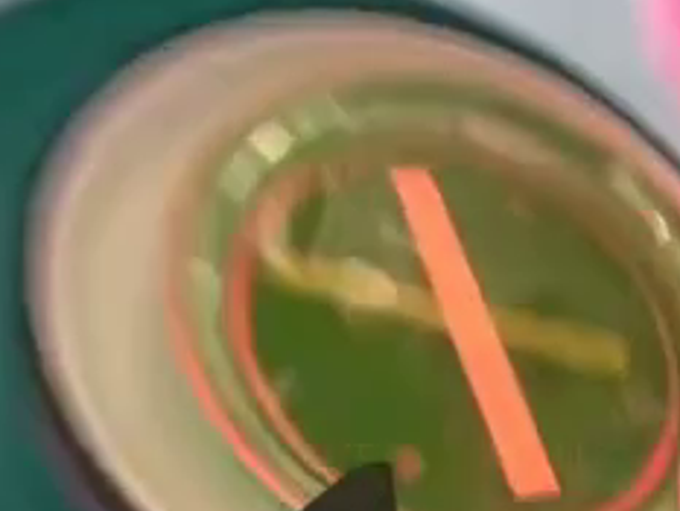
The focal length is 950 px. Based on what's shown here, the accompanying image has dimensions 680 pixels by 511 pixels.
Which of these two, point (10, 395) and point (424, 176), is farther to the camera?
point (424, 176)

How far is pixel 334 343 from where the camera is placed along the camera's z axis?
23.6 cm

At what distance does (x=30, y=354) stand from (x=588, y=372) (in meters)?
0.14

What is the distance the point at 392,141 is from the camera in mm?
270

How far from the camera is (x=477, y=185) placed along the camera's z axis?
0.901 ft

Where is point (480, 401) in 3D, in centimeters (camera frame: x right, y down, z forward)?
(3.6, 3.7, 23.7)

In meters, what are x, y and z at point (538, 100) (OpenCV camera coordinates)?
(0.059, -0.045, 0.284)

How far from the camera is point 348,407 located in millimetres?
227

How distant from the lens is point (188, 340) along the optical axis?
0.702 feet

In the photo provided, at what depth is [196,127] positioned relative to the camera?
0.799 ft

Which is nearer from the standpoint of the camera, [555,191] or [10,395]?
[10,395]

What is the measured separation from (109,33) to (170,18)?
17 millimetres

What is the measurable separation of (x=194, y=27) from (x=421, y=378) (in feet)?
0.38

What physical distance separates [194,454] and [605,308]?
0.416ft

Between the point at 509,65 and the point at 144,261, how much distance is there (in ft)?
0.43

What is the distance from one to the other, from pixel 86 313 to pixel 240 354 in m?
0.04

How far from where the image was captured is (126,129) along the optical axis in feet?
0.77

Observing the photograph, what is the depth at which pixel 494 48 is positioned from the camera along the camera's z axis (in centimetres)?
29.4

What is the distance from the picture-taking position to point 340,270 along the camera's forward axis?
9.77 inches

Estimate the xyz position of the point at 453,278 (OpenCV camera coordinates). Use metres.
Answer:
(0.031, 0.007, 0.258)
